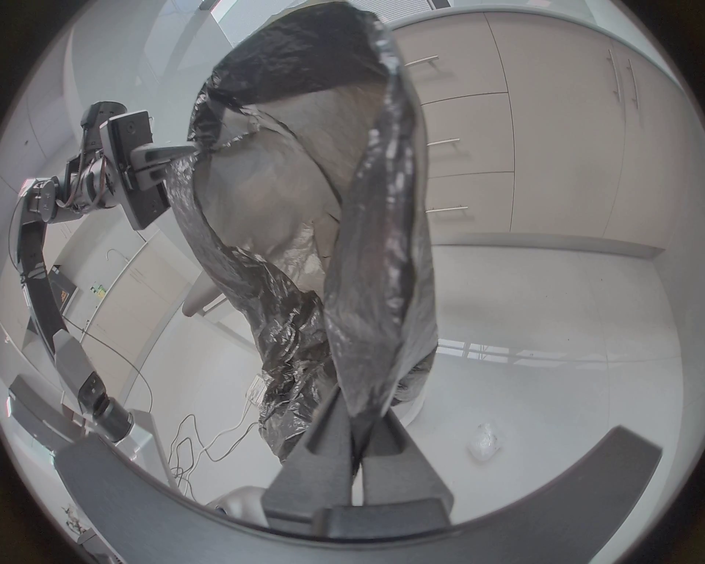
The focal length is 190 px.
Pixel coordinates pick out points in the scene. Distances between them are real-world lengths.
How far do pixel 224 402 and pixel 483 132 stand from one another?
137.2cm

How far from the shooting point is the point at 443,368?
1.563 feet

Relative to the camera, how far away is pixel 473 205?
0.535 meters

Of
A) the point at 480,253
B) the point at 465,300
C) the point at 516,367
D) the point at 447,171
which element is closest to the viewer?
the point at 516,367

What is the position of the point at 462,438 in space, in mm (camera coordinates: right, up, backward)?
(266, -378, -337)

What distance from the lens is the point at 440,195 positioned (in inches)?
22.24

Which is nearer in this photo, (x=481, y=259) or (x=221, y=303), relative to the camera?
(x=221, y=303)

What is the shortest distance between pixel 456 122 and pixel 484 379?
68.4 centimetres

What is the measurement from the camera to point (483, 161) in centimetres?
41.7

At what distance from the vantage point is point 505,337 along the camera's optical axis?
0.446 meters

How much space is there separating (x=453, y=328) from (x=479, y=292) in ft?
0.535

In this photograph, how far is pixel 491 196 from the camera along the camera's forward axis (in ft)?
1.585

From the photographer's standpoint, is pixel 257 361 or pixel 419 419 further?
pixel 257 361

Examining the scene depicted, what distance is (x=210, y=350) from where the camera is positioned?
97.4 centimetres

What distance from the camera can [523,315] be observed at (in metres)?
0.455

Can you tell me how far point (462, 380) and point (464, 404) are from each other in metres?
0.065

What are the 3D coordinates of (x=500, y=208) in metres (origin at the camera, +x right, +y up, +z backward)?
(0.478, 0.236, -0.494)

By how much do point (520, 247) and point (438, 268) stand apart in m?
0.360

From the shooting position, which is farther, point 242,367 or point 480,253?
point 242,367

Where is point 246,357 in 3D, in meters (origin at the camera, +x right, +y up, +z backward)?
(-0.517, -0.367, -0.820)

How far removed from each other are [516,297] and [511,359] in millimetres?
211

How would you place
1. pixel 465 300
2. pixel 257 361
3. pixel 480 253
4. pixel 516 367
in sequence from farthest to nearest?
pixel 257 361
pixel 480 253
pixel 465 300
pixel 516 367

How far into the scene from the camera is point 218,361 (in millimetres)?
878
